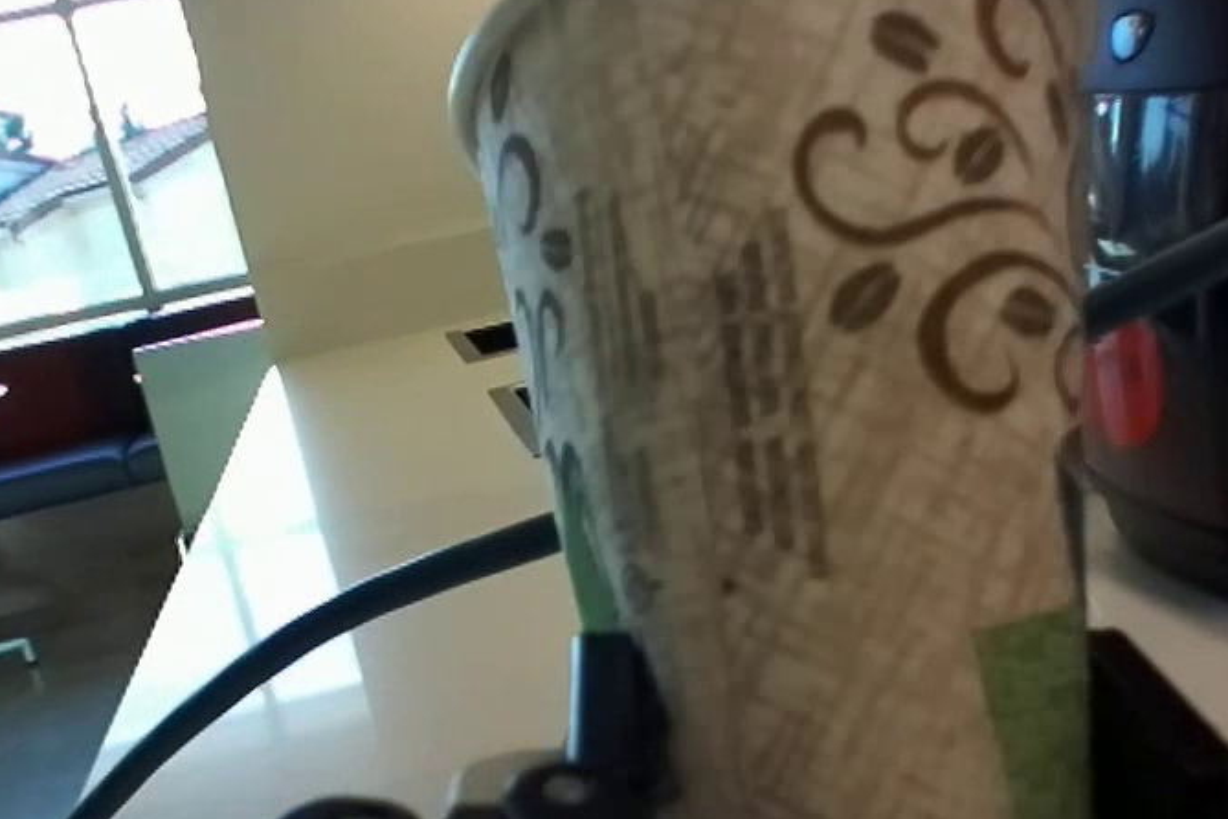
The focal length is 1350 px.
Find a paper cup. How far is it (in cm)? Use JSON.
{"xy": [766, 114], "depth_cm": 13.6}
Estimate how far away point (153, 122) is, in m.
3.978
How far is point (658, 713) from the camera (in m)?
0.152
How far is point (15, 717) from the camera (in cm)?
275.5
